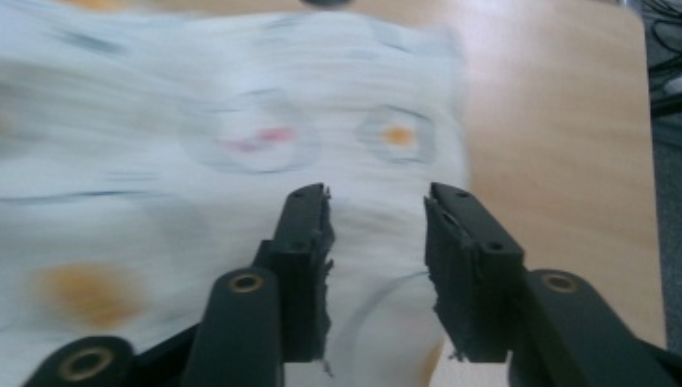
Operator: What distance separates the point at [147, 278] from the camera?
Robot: 18.8 cm
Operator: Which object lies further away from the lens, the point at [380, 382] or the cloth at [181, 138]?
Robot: the cloth at [181, 138]
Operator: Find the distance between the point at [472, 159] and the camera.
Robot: 24.3 cm
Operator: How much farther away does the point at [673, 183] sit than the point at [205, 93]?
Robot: 90.4 cm
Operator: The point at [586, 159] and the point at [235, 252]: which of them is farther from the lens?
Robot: the point at [586, 159]
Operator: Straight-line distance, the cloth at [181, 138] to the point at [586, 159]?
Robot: 24.4 cm
